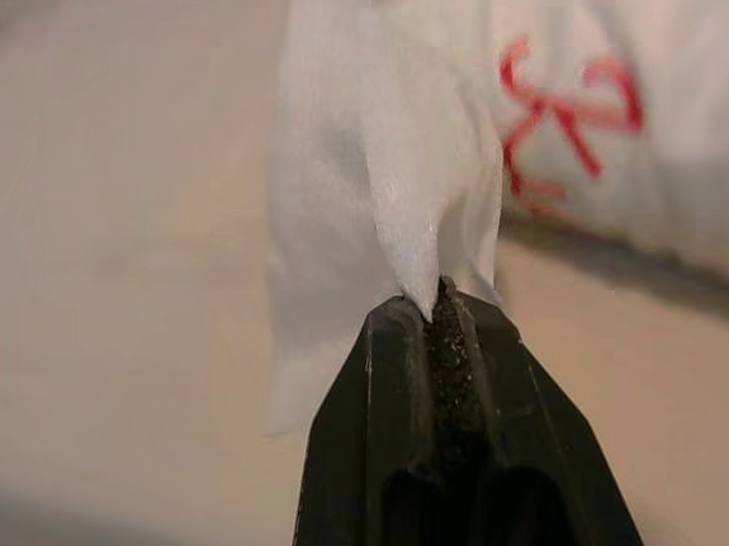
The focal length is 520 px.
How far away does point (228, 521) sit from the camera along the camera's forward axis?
0.560 ft

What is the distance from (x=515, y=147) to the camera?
0.159 metres

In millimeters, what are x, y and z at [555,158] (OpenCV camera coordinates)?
(57, -34, 150)

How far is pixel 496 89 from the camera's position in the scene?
15.8 centimetres

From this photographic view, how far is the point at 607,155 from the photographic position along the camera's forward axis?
0.139m

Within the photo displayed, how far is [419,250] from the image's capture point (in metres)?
0.091

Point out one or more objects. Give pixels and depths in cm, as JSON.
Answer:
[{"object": "white tissue", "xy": [379, 205], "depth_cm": 9.7}]

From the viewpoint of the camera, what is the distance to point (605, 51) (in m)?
0.136

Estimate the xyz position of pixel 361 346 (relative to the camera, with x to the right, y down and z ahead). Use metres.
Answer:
(0.000, 0.011, 0.077)

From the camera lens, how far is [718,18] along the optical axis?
120 mm

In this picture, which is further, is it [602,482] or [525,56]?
[525,56]

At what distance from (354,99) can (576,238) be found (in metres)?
0.102

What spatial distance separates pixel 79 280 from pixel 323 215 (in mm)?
205

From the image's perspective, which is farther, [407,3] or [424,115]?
[407,3]

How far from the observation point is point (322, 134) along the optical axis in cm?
11.4

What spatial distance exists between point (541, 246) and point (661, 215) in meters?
0.044

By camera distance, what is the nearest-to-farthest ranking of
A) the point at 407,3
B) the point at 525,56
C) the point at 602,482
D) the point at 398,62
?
the point at 602,482 → the point at 398,62 → the point at 525,56 → the point at 407,3
